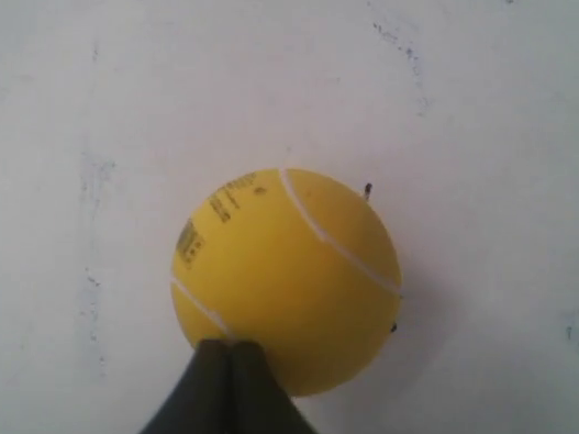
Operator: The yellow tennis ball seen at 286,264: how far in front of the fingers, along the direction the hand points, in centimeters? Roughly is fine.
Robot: 1
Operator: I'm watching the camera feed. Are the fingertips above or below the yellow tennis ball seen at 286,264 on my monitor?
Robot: below
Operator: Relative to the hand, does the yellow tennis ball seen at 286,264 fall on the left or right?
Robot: right
